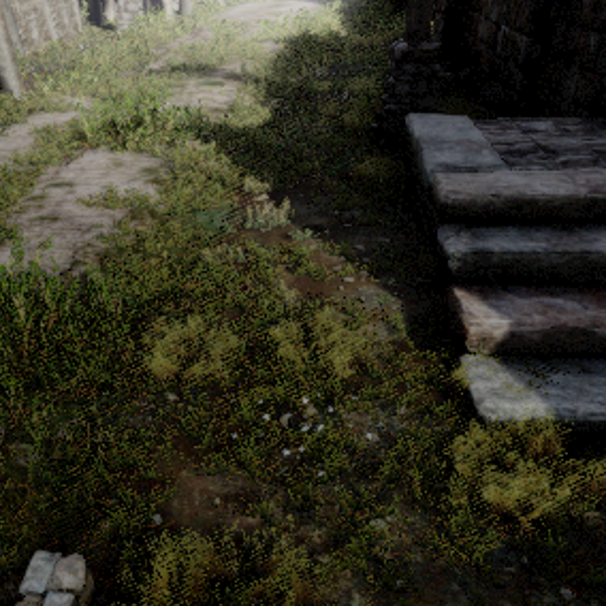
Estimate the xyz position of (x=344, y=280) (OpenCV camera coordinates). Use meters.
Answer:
(0.36, -0.16, 6.44)

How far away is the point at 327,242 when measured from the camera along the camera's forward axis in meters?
7.04

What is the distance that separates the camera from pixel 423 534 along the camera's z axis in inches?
145

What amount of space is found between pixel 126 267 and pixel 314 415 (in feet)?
7.54

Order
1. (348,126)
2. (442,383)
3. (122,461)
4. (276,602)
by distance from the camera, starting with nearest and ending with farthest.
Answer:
1. (276,602)
2. (122,461)
3. (442,383)
4. (348,126)

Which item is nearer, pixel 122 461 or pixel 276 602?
pixel 276 602

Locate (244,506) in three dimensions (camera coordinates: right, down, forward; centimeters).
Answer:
(-35, 121, 389)

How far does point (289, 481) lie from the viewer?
13.4 feet

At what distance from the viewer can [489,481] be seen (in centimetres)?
378

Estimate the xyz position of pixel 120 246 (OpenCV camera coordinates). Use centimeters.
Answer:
(-176, -50, 657)

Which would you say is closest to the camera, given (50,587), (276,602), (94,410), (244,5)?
(50,587)

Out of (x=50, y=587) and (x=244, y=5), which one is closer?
(x=50, y=587)

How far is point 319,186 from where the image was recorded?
8680 millimetres

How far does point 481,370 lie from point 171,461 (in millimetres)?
2219

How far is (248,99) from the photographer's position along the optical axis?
1124cm

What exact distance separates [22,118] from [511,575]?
10.4m

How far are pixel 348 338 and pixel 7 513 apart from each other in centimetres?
277

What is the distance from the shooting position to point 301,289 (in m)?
6.32

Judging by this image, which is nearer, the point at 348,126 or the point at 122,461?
the point at 122,461

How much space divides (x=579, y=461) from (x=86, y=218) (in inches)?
206

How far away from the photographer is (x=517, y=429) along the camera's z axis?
431 centimetres

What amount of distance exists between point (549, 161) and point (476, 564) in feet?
15.8

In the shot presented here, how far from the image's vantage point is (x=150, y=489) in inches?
157
